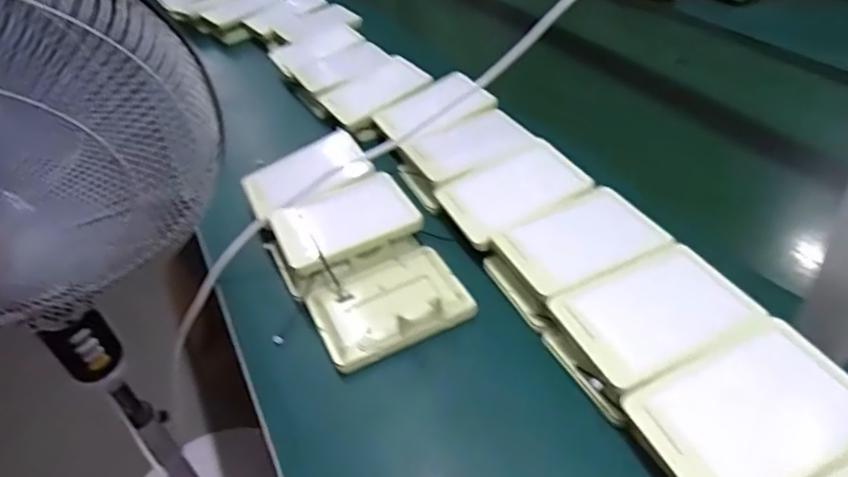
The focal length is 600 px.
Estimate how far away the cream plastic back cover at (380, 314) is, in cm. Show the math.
Edges: (317, 332), (452, 272)
Real size: about 13.6 cm
Apparent size = sqrt((452 - 317)^2 + (332 - 272)^2) = 148 px
Depth = focal length * real size / apparent size = 600 * 13.6 / 148 = 55.1 cm
